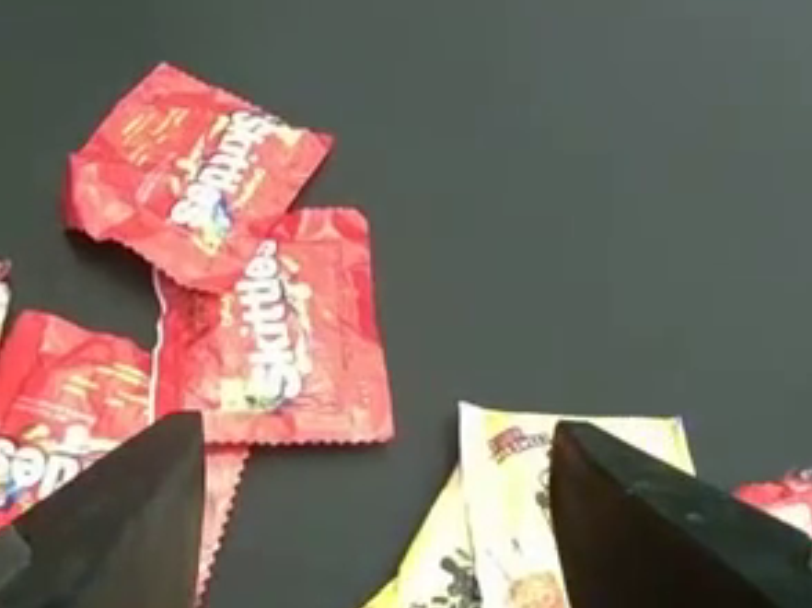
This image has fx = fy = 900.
Prompt: If someone named the wrong side of the yellow Sour Patch packet at pixel (504, 440) for the red packet at pixel (197, 167) from the camera's view, which side would a correction say: right or left?
Response: left

Prompt: To widen the gap between the red packet at pixel (197, 167) and the yellow Sour Patch packet at pixel (504, 440) by moving only the red packet at pixel (197, 167), should it be shoved left or right in the image?
Response: left

